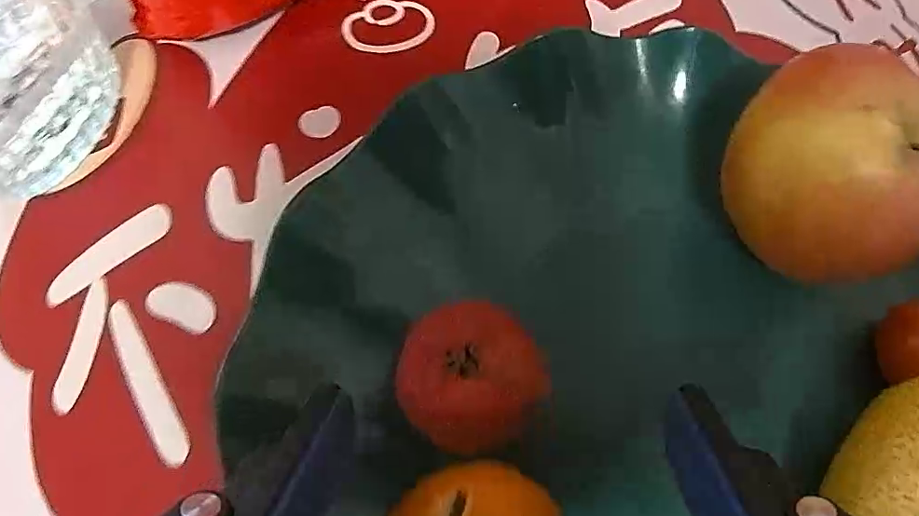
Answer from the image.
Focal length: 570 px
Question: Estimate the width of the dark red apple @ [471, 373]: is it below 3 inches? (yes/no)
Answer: Yes

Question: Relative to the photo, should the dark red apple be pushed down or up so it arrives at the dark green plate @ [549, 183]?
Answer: Up

